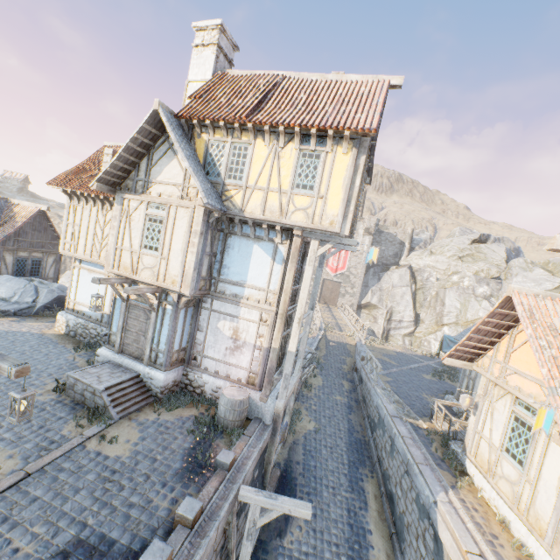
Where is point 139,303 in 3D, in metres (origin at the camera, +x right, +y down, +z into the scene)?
(-5.26, 0.87, 10.48)

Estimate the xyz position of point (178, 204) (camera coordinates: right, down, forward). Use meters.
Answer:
(-3.46, -2.59, 9.58)

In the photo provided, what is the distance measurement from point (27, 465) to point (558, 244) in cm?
1175

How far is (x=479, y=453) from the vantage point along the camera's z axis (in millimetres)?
9273

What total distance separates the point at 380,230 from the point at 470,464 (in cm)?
4005

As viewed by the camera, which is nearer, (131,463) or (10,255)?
(131,463)

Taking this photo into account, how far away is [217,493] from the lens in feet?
21.9

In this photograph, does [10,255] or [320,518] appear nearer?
[320,518]

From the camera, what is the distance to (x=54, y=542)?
5.07m

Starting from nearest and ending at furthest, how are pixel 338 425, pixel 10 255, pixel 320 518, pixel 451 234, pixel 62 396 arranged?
pixel 62 396 < pixel 320 518 < pixel 338 425 < pixel 10 255 < pixel 451 234

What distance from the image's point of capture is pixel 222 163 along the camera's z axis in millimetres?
9695

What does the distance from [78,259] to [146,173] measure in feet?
22.3

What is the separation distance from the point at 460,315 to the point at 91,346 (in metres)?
38.1

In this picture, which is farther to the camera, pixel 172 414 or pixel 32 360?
pixel 32 360

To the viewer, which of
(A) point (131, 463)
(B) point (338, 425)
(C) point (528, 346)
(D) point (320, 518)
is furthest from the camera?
(B) point (338, 425)

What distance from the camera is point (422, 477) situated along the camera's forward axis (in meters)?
8.68

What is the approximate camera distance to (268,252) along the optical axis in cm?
995

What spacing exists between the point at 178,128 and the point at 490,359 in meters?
13.1

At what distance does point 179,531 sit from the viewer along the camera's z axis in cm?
554

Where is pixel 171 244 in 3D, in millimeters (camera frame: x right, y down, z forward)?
(-3763, -1234, 9750)

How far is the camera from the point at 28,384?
30.9ft

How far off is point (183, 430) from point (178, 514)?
3146mm

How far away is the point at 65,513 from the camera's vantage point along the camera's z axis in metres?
5.60
